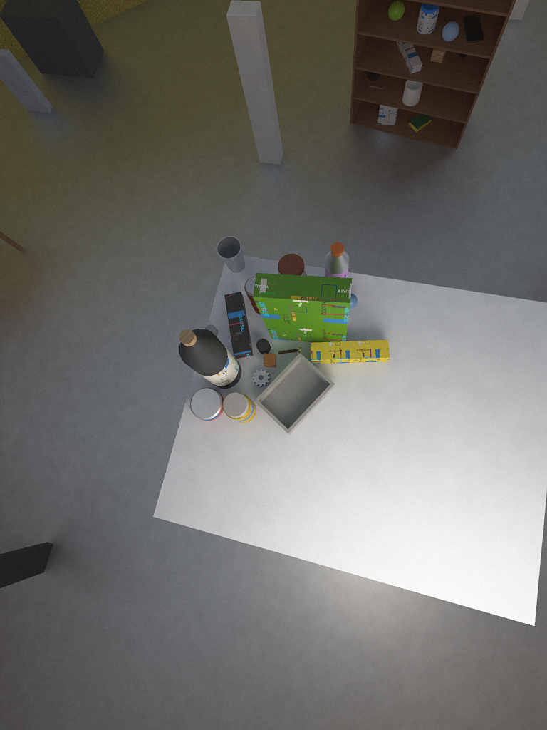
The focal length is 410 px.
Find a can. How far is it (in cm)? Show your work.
Location: (206, 403)
Edges: (206, 387), (206, 420)
Apparent span = 420 - 387 = 33 px
Real span: about 8.5 cm
Distance = focal length * real span / apparent span = 410 * 8.5 / 33 = 105.6 cm
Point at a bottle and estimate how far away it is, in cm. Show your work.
Location: (209, 358)
Edges: (195, 371), (222, 344)
Apparent span = sqrt((222 - 195)^2 + (371 - 344)^2) = 38 px
Real span: about 8.0 cm
Distance = focal length * real span / apparent span = 410 * 8.0 / 38 = 86.3 cm
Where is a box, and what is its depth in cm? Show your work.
Location: (303, 306)
Edges: (257, 306), (348, 311)
Apparent span = sqrt((348 - 257)^2 + (311 - 306)^2) = 91 px
Real span: about 19.2 cm
Distance = focal length * real span / apparent span = 410 * 19.2 / 91 = 86.5 cm
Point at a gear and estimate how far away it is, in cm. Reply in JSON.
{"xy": [261, 374], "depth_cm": 107.6}
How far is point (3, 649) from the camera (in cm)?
190.5
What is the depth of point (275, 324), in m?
0.985
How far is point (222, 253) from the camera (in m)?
1.124
